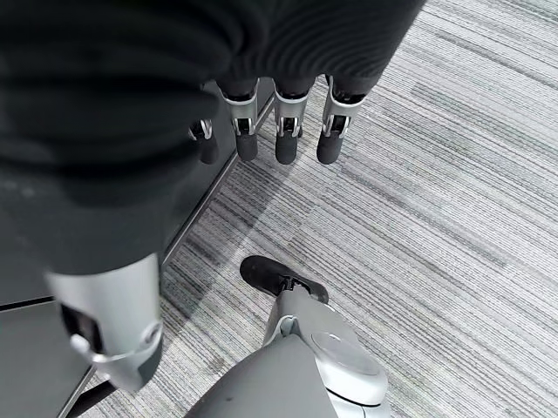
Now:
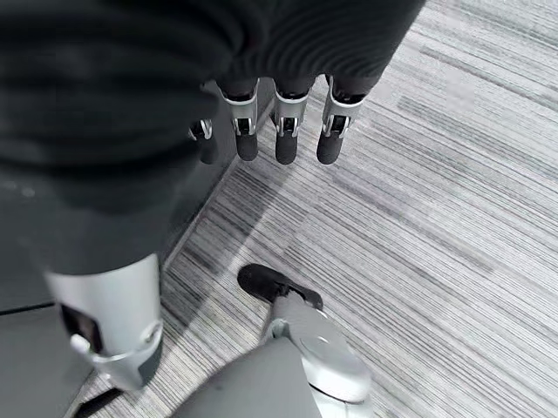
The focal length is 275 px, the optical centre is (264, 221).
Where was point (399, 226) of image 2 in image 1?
[410, 219]
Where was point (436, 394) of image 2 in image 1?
[443, 391]
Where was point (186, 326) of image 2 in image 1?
[187, 317]
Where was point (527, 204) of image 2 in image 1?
[544, 197]
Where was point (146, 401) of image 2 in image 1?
[147, 392]
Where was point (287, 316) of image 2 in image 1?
[296, 312]
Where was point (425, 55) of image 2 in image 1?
[442, 39]
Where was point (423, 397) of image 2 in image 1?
[428, 391]
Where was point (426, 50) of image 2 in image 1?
[443, 33]
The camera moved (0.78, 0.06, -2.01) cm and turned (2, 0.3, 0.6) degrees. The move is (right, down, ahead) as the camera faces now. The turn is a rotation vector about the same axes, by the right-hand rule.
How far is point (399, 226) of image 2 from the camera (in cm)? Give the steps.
Same point in image 1: (410, 219)
Lens distortion: small
Without the rotation = (410, 219) rotated by (-2, -0.3, -0.6) degrees = (408, 227)
Disparity in x = 408 - 399 = 9 px, too small to triangulate
Depth ≈ 57.6 cm
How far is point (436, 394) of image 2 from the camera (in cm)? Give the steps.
Same point in image 1: (443, 391)
Lens distortion: small
Without the rotation = (443, 391) rotated by (-2, -0.3, -0.6) degrees = (447, 402)
Disparity in x = 447 - 436 = 11 px
Pixels from centre = 447 - 264 = 183 px
Depth = (focal length · move right - pixels from centre · move ahead) / disparity = (275 · 0.78 - 183 · (-2.01)) / 11 = (214.5 - (-367.83)) / 11 = 582.33 / 11 = 52.9 cm
